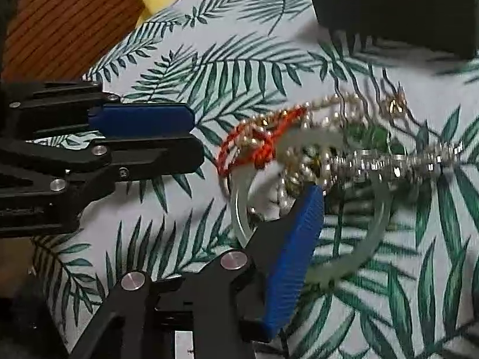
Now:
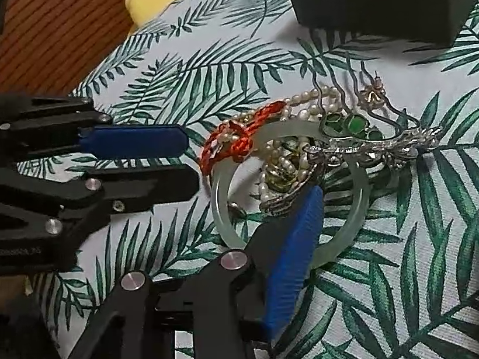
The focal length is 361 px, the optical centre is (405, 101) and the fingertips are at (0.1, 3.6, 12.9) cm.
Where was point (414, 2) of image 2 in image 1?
[439, 13]
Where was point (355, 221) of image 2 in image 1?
[376, 233]
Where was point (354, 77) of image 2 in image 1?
[376, 84]
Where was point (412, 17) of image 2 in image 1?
[435, 28]
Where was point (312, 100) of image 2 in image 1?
[332, 106]
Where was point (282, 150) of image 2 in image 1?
[302, 156]
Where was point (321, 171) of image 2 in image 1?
[342, 181]
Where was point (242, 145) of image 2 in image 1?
[264, 152]
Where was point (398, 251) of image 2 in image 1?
[416, 264]
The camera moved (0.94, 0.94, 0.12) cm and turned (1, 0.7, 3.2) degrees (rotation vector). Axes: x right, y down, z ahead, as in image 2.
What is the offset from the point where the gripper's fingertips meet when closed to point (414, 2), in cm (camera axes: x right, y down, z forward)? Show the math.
In image 1: (439, 13)
Lens distortion: small
Without the rotation = (439, 13) rotated by (-1, -0.7, -3.2) degrees = (430, 18)
Shift in x = 430 − 414 = 16 px
Pixels from centre = 430 − 405 = 25 px
Depth = (focal length × move right − pixels from centre × move ahead) ÷ shift = (361 × 0.94 − 25 × 0.12) ÷ 16 = (339.34 − 3) ÷ 16 = 336.34 ÷ 16 = 21.0 cm
Right of the camera = (x − centre x) × depth ÷ focal length = (414 − 405) × 21.0 ÷ 361 = 0.5 cm
Down from the camera = (y − centre y) × depth ÷ focal length = (2 − 101) × 21.0 ÷ 361 = -5.8 cm
From the fingertips = (right, down, depth) − fingertips = (0.5, -5.8, 21.0) − (0.1, 3.6, 12.9) = (0.4, -9.4, 8.1) cm
Is that point where the fingertips would close? no
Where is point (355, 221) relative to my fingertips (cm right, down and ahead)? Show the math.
In image 1: (376, 233)
Lens distortion: small
Without the rotation = (376, 233) rotated by (-1, -0.7, -3.2) degrees = (379, 242)
Shift in x = 379 − 355 = 24 px
Pixels from centre = 379 − 405 = -26 px
Depth = (focal length × move right − pixels from centre × move ahead) ÷ shift = (361 × 0.94 − (-26) × 0.12) ÷ 24 = (339.34 − (-3.12)) ÷ 24 = 342.46 ÷ 24 = 14.3 cm
Right of the camera ≈ -2.0 cm
Down from the camera ≈ 4.9 cm
From the fingertips = (right, down, depth) − fingertips = (-2.0, 4.9, 14.3) − (0.1, 3.6, 12.9) = (-2.1, 1.3, 1.4) cm
Is that point where the fingertips would close? maybe
